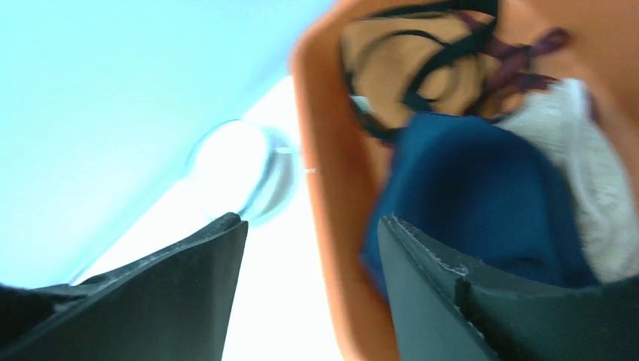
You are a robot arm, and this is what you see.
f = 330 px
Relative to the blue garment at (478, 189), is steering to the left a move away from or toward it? Away from
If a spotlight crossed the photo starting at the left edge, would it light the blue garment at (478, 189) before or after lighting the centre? After
